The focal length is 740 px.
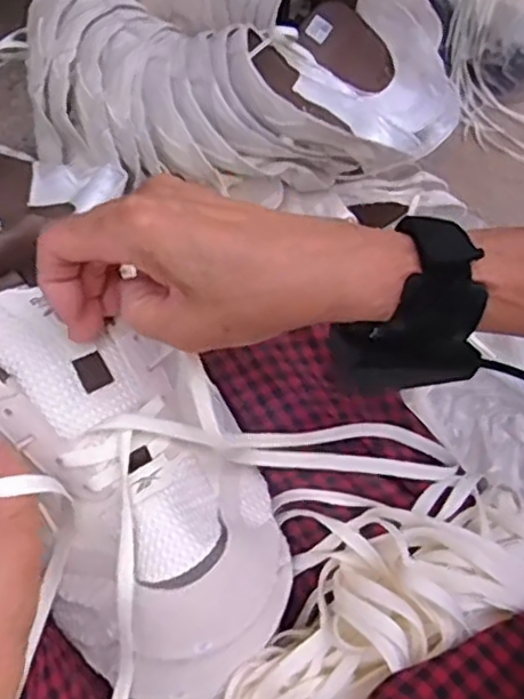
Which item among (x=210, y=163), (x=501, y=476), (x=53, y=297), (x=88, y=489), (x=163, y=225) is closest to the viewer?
(x=163, y=225)

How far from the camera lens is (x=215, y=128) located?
0.73 m

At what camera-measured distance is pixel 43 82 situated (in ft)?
2.48

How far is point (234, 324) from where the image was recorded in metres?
0.31

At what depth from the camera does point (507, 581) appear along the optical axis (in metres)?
0.38

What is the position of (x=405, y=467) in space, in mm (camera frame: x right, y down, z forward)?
(79, 64, 411)

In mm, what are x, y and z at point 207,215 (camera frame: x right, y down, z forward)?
(-23, -57, 306)

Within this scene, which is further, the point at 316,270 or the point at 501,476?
the point at 501,476

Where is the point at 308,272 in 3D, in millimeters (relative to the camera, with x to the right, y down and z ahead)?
(19, -32, 300)

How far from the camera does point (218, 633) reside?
14.49 inches

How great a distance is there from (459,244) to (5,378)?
226 mm

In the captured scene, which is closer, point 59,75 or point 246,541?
point 246,541

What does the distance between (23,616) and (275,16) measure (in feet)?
2.35

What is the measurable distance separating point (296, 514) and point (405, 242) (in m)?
0.18

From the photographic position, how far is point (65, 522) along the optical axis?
37.9 centimetres

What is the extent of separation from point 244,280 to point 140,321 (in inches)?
2.43

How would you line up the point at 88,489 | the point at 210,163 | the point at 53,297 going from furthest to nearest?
the point at 210,163
the point at 88,489
the point at 53,297

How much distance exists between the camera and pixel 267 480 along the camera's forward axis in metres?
0.42

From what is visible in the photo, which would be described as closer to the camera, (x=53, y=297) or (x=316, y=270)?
(x=316, y=270)

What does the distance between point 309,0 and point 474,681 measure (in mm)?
782

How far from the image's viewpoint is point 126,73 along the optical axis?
73.3 cm

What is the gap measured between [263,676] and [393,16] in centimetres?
74.9

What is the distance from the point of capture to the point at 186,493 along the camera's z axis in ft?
1.26
